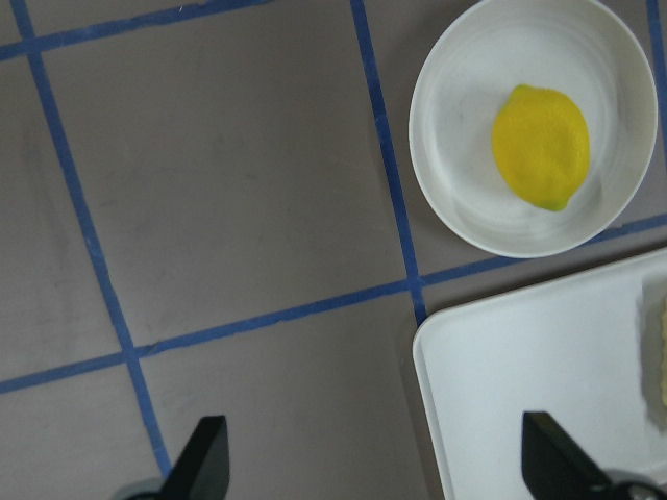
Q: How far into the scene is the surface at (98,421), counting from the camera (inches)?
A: About 15.6 inches.
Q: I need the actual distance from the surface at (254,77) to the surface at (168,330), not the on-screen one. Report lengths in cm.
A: About 20.9 centimetres.
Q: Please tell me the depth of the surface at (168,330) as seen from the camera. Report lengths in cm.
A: About 38.9 centimetres.
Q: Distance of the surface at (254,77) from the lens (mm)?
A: About 362 millimetres.
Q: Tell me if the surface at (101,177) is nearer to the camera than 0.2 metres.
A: No.
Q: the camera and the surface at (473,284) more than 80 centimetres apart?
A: No.
